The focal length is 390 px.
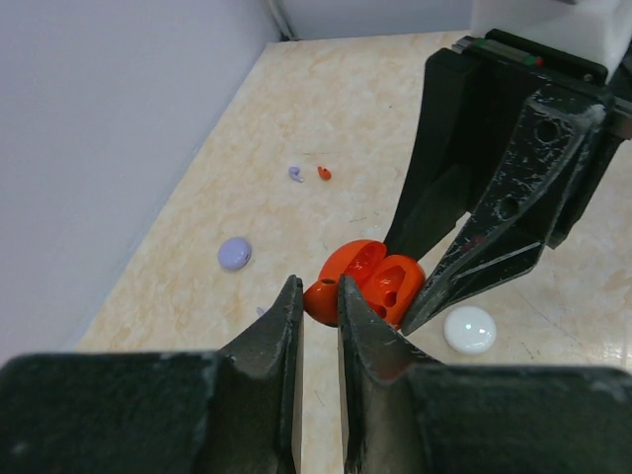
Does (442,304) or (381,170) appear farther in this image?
(381,170)

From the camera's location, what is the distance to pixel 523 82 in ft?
0.467

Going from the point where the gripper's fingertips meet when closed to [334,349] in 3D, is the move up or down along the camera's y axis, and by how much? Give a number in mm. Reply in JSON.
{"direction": "down", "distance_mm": 109}

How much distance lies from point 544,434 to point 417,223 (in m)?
0.164

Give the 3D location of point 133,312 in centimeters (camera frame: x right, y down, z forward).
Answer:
(-28.8, 11.5, 59.1)

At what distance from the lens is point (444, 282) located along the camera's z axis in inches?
6.96

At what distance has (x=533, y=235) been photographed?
7.13 inches

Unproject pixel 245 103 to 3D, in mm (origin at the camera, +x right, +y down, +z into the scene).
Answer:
(-147, -262, 749)

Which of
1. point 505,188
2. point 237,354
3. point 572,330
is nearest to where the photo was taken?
point 237,354

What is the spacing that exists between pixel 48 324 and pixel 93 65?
0.391m

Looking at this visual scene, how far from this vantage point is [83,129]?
0.559 metres

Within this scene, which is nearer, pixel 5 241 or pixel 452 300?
pixel 452 300

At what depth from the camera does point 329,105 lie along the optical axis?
65.2 centimetres

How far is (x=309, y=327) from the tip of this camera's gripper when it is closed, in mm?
332

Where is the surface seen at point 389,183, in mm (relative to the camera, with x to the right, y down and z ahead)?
(93, -74, 526)

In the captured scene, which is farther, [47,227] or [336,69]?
[336,69]

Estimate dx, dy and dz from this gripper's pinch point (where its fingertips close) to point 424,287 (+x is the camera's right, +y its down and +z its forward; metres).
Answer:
(0.047, 0.004, 0.031)

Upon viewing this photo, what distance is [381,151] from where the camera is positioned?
560mm

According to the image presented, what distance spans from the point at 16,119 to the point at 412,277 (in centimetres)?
56.1

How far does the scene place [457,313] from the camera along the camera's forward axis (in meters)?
0.393

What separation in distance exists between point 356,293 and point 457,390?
9.4cm

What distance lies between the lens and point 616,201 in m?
0.405

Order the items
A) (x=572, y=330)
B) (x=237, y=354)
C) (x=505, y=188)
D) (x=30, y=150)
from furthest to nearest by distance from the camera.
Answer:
(x=30, y=150)
(x=572, y=330)
(x=505, y=188)
(x=237, y=354)

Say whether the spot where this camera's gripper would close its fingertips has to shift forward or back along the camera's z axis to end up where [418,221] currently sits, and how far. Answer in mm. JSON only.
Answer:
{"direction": "forward", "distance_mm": 40}

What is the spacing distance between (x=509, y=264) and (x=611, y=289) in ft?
0.842

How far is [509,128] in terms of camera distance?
161mm

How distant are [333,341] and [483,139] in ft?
1.063
